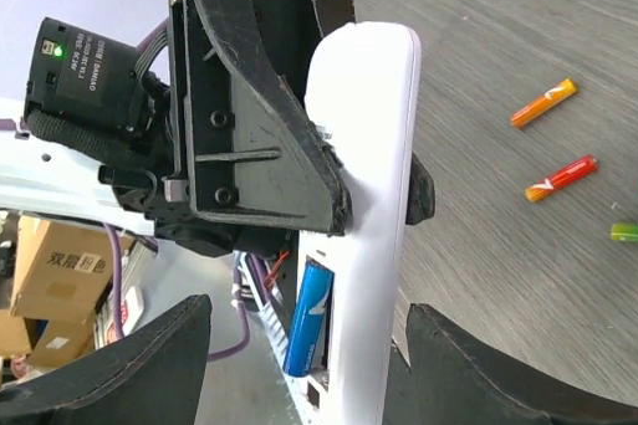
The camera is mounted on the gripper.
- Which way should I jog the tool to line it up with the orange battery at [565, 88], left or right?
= right
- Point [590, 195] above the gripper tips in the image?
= yes
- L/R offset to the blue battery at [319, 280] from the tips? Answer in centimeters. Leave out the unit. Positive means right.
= 0.4
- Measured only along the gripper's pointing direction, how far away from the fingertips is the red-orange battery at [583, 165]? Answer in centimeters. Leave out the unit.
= 13.9
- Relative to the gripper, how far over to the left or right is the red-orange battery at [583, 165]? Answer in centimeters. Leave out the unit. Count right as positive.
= 16.0
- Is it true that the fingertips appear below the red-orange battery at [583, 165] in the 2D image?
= yes
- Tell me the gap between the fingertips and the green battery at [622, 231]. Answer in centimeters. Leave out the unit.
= 20.4
